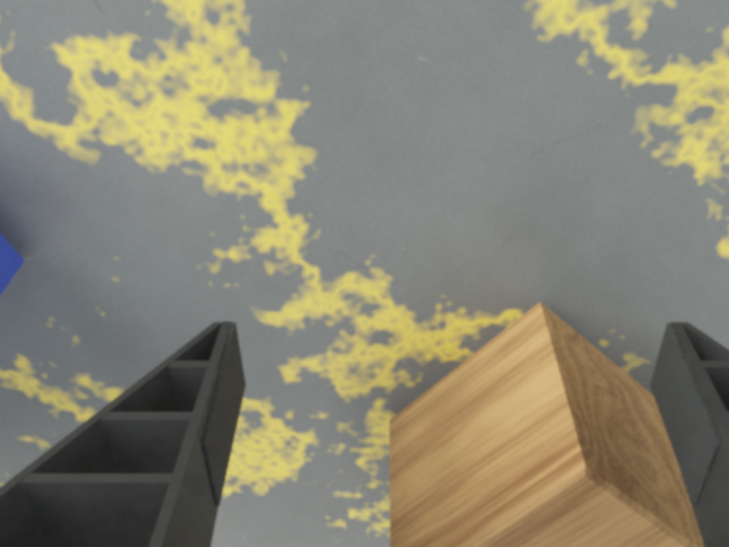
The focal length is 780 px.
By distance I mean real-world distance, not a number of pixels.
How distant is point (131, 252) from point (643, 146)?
103mm

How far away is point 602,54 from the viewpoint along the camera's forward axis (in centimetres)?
13.6

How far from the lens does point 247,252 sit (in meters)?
0.16

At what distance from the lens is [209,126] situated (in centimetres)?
14.6

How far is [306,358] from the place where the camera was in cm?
17.7

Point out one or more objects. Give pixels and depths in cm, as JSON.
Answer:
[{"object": "block", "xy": [538, 467], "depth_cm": 13.6}]

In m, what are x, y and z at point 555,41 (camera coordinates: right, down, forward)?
(0.033, -0.041, 0.135)

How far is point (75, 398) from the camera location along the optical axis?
0.18m

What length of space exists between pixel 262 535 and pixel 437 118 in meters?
0.13

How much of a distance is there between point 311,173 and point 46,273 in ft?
0.20

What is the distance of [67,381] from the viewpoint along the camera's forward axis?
0.18 meters

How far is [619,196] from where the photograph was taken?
151 mm

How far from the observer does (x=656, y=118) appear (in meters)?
0.14

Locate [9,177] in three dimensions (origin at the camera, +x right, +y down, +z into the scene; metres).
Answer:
(-0.068, -0.018, 0.153)
